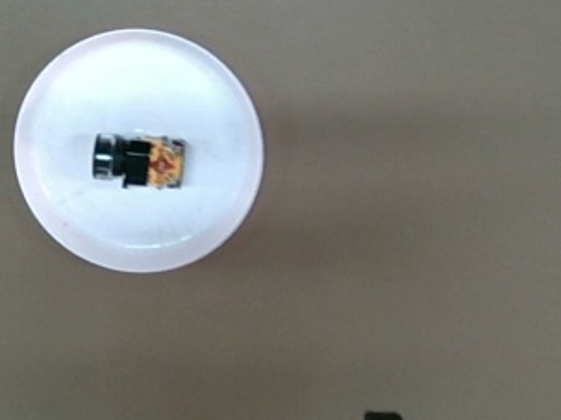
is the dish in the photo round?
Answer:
yes, the dish is round.
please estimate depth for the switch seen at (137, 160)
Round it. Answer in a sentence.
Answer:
The switch seen at (137, 160) sits about 51 centimeters away.
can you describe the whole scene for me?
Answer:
a white round dish sits on a plain brownish surface, toward the upper left. inside it lies a small part that is black at one end and orange-yellow at the other, and it looks like a push-button switch. the rest of the surface is empty, apart from a bit of something dark at the bottom edge.
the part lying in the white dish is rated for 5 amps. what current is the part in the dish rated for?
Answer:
it's rated for 5 amps.
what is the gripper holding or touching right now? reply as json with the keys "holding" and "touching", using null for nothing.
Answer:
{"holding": null, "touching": null}
